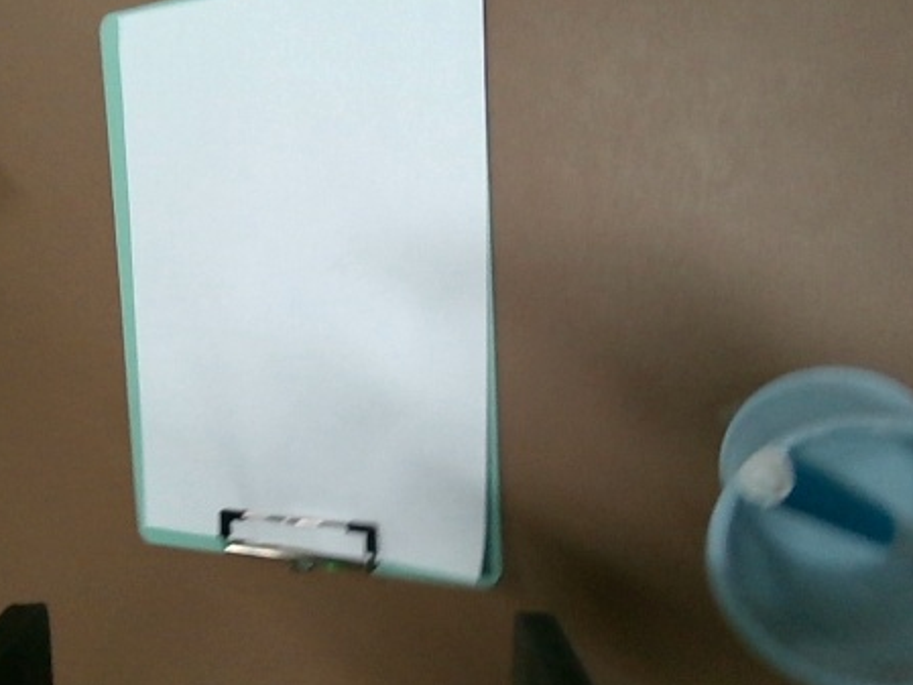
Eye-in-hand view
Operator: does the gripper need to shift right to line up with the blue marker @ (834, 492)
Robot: yes
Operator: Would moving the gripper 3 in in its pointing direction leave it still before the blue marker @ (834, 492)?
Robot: yes
